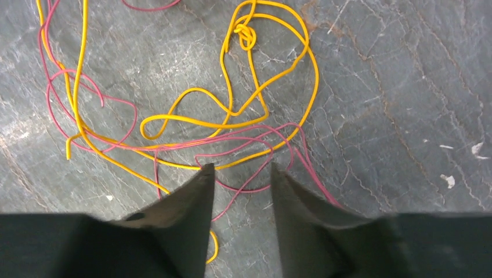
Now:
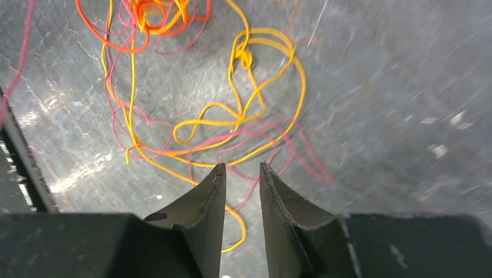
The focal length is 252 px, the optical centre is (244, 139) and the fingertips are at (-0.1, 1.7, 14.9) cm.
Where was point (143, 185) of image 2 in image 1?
[88, 181]
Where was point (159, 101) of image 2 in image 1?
[120, 73]
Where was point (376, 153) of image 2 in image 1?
[384, 175]
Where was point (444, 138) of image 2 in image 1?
[456, 170]
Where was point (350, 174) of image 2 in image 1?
[350, 195]
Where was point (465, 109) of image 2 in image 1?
[482, 142]
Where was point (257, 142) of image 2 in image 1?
[248, 146]
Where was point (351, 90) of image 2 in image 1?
[369, 98]
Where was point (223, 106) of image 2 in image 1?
[208, 93]
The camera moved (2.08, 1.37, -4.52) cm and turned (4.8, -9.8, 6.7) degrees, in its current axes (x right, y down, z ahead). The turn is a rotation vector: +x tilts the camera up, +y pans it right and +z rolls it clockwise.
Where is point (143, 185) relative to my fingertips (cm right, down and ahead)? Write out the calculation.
Same point in image 1: (88, 181)
Lens distortion: small
Corrected for the turn = (88, 181) rotated by (-4.8, 9.8, -6.7) degrees = (147, 213)
Parallax in y = 213 - 185 = 28 px
Pixels from centre = 213 - 139 = 74 px
Depth = (focal length × move down - pixels from centre × move ahead) / parallax = (252 × 1.37 - 74 × (-4.52)) / 28 = (345.24 - (-334.48)) / 28 = 679.72 / 28 = 24.3 cm
Right of the camera = (x - centre x) × depth / focal length = (143 - 244) × 24.3 / 252 = -9.7 cm
Down from the camera = (y - centre y) × depth / focal length = (185 - 139) × 24.3 / 252 = 4.4 cm
Offset = (right, down, depth) - fingertips = (-9.7, 4.4, 24.3) - (-0.1, 1.7, 14.9) = (-9.6, 2.7, 9.4) cm
Between the fingers? no
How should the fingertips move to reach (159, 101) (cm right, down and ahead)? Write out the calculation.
Same point in image 1: (120, 73)
Lens distortion: small
Corrected for the turn = (120, 73) rotated by (-4.8, 9.8, -6.7) degrees = (166, 110)
Parallax in y = 110 - 101 = 9 px, too small to triangulate
Estimated depth ≈ 23.0 cm
Right of the camera = (x - centre x) × depth / focal length = (159 - 244) × 23.0 / 252 = -7.8 cm
Down from the camera = (y - centre y) × depth / focal length = (101 - 139) × 23.0 / 252 = -3.5 cm
Offset = (right, down, depth) - fingertips = (-7.8, -3.5, 23.0) - (-0.1, 1.7, 14.9) = (-7.7, -5.2, 8.1) cm
Between the fingers? no
